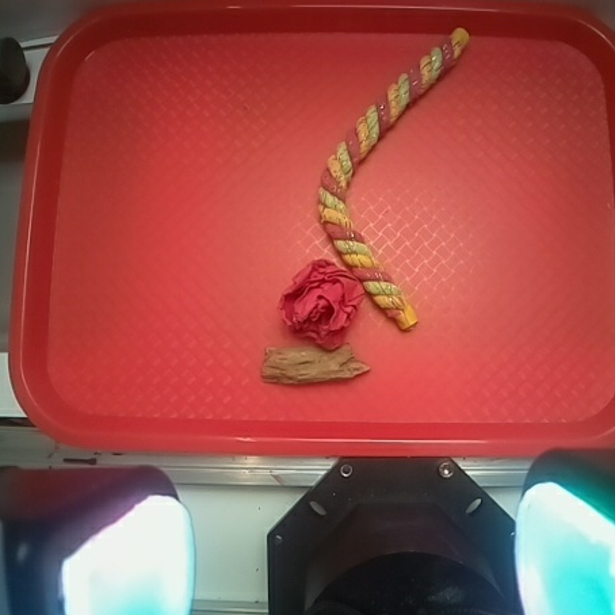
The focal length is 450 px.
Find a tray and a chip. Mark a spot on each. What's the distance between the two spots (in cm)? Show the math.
Tray: pixel (90, 240), depth ≈ 29.0 cm
Chip: pixel (314, 365), depth ≈ 26.8 cm
Offset across the image ≈ 17.1 cm
Depth offset = 29.0 − 26.8 = 2.2 cm
Straight-line distance = √(offset across the image² + depth offset²) = √(17.1² + 2.2²) = 17.2 cm
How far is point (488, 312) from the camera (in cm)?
27.9
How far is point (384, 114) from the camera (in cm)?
28.0
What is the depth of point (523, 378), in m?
0.28
